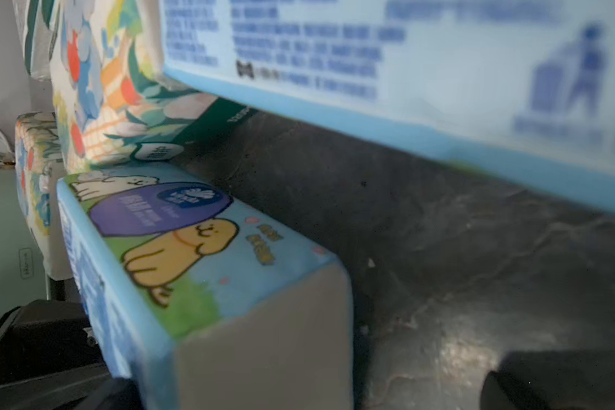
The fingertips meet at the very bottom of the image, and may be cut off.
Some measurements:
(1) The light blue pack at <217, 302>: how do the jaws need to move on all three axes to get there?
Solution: Left: 22 mm / up: 27 mm / forward: 2 mm.
